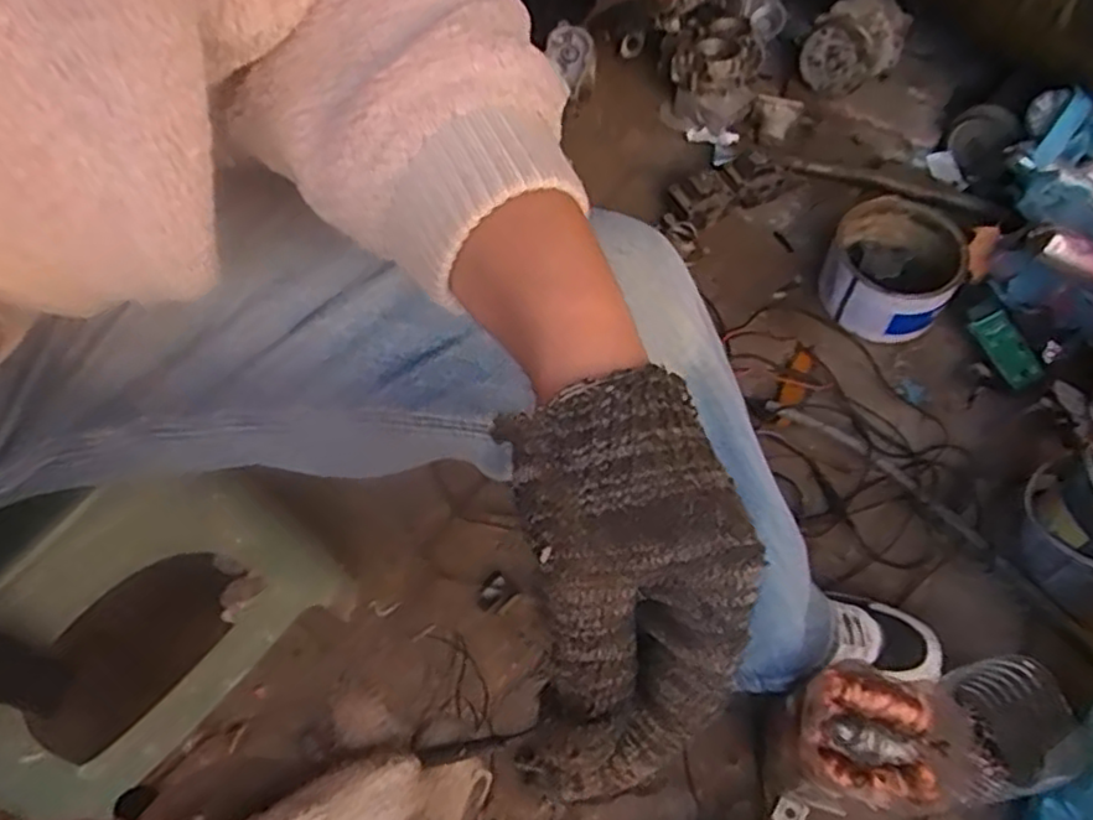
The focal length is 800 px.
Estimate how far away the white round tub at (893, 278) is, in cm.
96.0
